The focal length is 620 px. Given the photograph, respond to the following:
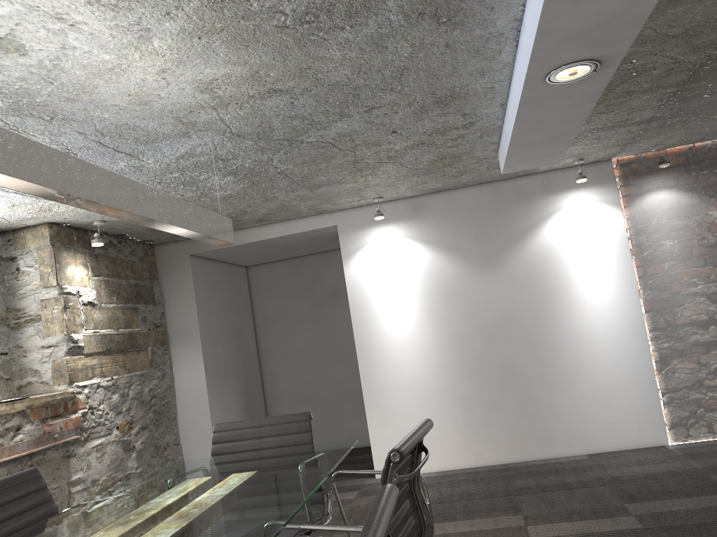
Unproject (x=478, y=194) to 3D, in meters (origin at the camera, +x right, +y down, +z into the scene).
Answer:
(0.94, -0.58, 4.87)

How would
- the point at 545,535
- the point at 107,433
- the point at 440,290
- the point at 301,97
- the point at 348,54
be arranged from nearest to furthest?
the point at 348,54 < the point at 301,97 < the point at 545,535 < the point at 107,433 < the point at 440,290

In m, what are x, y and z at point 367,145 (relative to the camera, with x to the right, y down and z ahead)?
(0.05, -0.67, 3.40)

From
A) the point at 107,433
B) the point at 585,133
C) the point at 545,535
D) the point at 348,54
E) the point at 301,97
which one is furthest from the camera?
the point at 107,433

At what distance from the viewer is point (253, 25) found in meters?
1.94

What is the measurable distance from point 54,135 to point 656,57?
8.59 ft

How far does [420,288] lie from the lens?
4899 mm

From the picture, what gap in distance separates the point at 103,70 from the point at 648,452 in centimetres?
419

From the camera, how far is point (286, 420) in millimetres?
2788

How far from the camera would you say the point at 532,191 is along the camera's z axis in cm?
480

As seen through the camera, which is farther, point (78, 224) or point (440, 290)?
point (440, 290)

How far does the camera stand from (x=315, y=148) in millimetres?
3306

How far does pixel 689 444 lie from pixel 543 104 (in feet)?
8.71

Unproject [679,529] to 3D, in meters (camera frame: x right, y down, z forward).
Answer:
(1.52, 1.24, 2.94)

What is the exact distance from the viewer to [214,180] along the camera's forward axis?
142 inches

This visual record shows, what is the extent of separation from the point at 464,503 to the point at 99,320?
107 inches

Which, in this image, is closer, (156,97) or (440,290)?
(156,97)

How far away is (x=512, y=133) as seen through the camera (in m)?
3.10

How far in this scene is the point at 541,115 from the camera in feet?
9.45

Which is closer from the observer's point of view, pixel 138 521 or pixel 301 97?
pixel 138 521

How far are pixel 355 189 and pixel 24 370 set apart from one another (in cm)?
247

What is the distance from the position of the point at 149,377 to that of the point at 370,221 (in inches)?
83.7

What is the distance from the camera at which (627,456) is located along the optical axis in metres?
4.37
